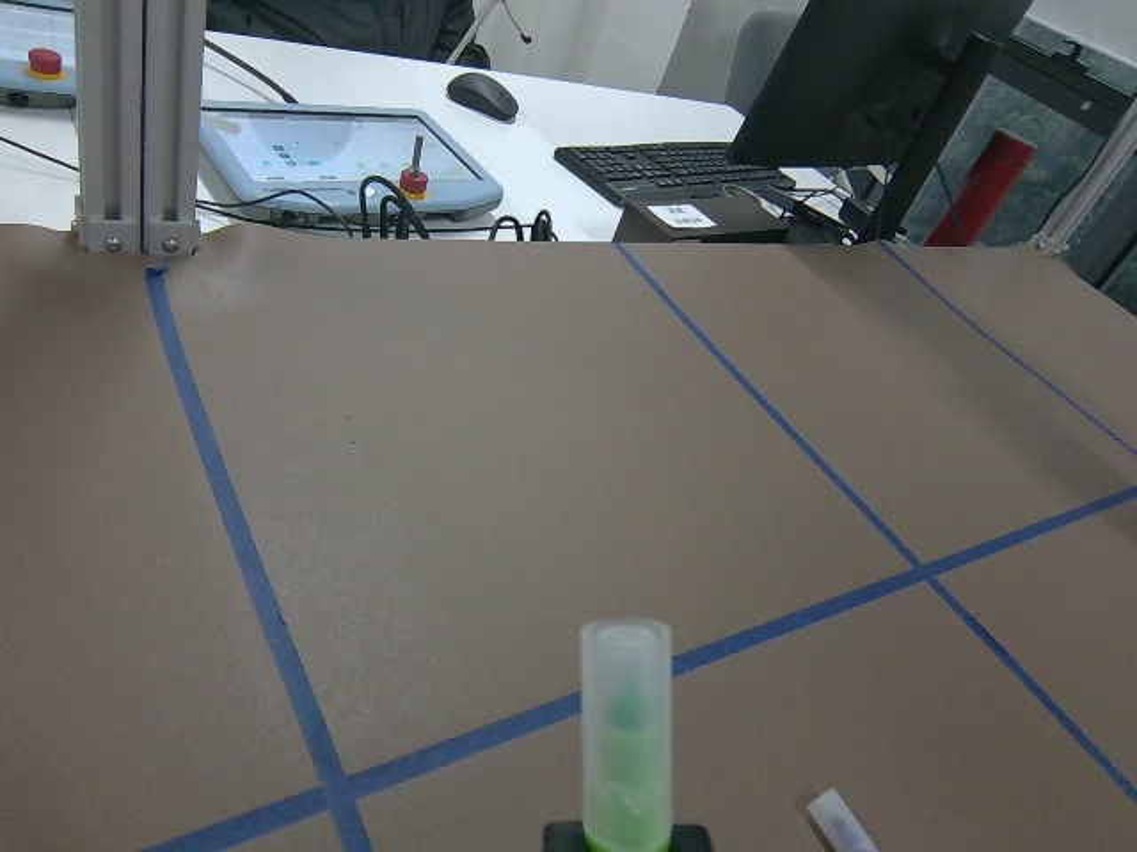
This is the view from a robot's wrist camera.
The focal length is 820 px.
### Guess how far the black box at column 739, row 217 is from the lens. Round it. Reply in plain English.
Relative to the camera, the black box at column 739, row 217 sits at a depth of 40 inches.

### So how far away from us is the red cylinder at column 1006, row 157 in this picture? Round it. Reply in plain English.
The distance from the camera to the red cylinder at column 1006, row 157 is 46 inches.

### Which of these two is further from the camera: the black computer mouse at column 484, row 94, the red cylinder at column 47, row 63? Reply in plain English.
Between the black computer mouse at column 484, row 94 and the red cylinder at column 47, row 63, the greater distance from the camera belongs to the black computer mouse.

